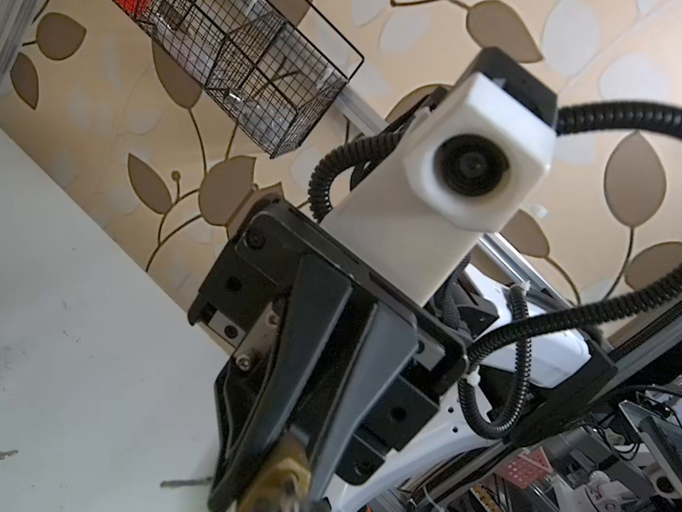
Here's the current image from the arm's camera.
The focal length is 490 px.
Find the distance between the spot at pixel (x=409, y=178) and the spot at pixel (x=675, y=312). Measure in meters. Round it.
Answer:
0.68 meters
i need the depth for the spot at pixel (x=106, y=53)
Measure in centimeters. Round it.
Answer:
76 centimeters
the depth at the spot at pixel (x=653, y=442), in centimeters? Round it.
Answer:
66 centimeters
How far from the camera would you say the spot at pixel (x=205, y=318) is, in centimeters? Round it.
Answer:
20 centimeters
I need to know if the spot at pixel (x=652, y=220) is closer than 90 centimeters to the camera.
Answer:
yes
